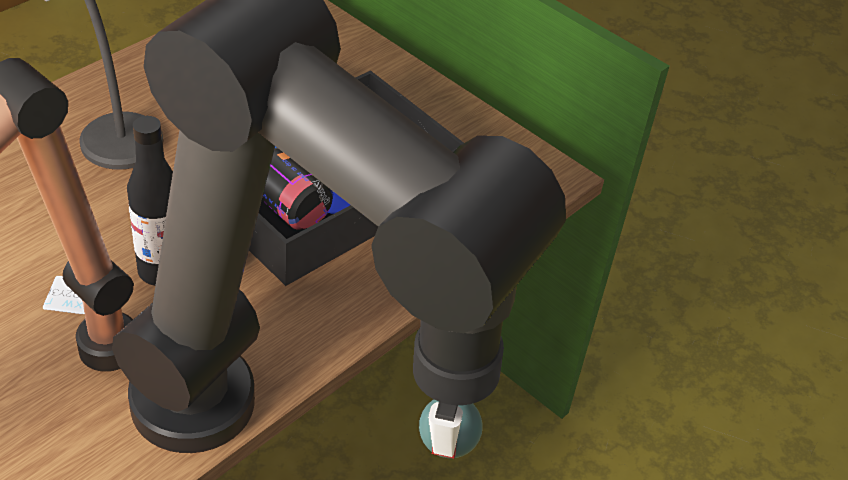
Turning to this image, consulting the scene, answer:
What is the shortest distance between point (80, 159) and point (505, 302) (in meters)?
0.87

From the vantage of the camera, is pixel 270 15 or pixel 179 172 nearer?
pixel 270 15

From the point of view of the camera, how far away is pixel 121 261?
144.7 cm

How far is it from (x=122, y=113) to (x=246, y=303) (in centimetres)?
46.4

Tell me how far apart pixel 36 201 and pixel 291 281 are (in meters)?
0.36

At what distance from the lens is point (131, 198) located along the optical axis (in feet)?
4.37

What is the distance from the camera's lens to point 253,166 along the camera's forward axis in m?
0.96

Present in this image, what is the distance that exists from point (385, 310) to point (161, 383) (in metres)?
0.33

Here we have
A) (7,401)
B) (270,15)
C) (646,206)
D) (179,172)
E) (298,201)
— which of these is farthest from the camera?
(646,206)

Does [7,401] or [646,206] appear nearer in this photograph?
[7,401]

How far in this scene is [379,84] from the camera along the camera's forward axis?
1628 millimetres

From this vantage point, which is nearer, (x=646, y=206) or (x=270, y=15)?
(x=270, y=15)

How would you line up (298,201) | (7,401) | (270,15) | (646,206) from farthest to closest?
(646,206) → (298,201) → (7,401) → (270,15)

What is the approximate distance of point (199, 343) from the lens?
3.814 ft

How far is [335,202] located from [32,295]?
1.306 feet

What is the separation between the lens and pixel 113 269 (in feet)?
4.09

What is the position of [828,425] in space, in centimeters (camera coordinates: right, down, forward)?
(74.0, 34.0, 213.7)

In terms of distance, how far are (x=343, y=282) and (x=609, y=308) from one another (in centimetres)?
96.4

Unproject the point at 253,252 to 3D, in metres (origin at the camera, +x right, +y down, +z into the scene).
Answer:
(-0.215, 0.016, 1.470)

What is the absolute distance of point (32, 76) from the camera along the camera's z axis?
103.2cm

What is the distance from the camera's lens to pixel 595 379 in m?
2.17

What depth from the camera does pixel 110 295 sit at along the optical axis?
1.25 meters

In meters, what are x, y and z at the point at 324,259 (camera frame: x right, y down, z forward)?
(-0.125, 0.024, 1.466)
